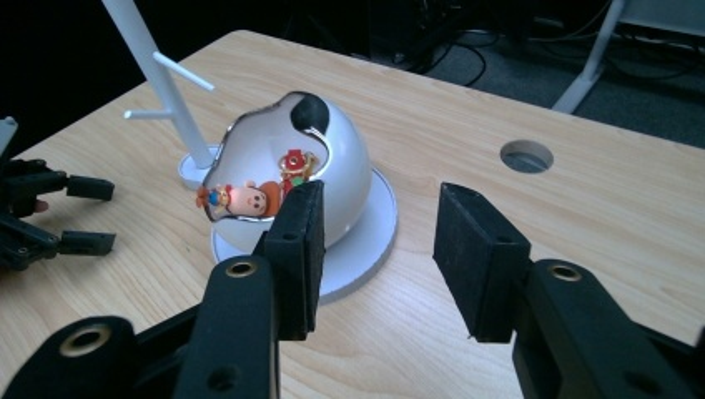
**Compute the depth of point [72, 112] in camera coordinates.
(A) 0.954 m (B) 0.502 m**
(A) 0.954 m

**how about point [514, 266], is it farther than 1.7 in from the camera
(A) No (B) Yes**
(B) Yes

